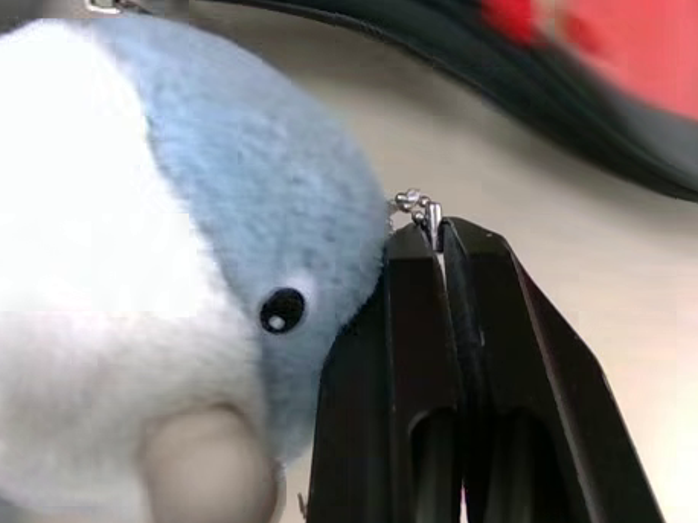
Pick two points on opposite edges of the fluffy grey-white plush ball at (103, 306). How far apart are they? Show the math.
Physical span ≈ 6.4 cm
Edges: (44, 511), (186, 27)
Apparent span = √((186 - 44)² + (511 - 27)²) = 504 px
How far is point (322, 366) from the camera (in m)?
0.07
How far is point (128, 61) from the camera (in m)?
0.07
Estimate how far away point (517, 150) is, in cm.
14.4
